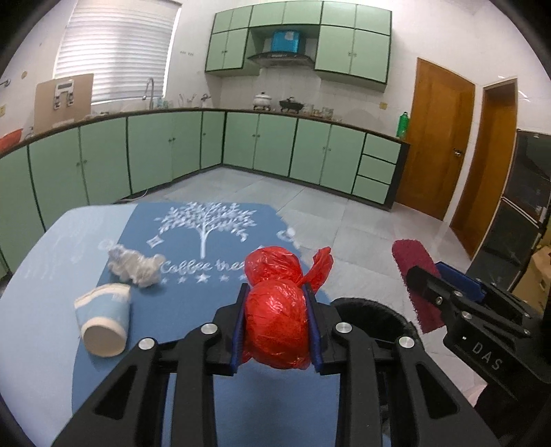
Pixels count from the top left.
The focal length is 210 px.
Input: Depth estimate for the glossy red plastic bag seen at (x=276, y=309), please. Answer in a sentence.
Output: The estimated depth of the glossy red plastic bag seen at (x=276, y=309) from the camera is 9 centimeters.
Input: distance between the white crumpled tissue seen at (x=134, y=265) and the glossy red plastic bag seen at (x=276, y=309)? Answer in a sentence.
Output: The straight-line distance between the white crumpled tissue seen at (x=134, y=265) and the glossy red plastic bag seen at (x=276, y=309) is 23 centimeters.
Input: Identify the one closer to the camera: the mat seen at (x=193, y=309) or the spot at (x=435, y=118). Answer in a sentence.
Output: In this photo, of the mat seen at (x=193, y=309) and the spot at (x=435, y=118), the one closer to the camera is the mat seen at (x=193, y=309).
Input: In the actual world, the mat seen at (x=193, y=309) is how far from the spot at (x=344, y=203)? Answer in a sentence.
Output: In the real scene, the mat seen at (x=193, y=309) and the spot at (x=344, y=203) are separated by 196 centimeters, point to point.
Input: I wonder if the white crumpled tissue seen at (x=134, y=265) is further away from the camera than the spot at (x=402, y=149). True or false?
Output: False
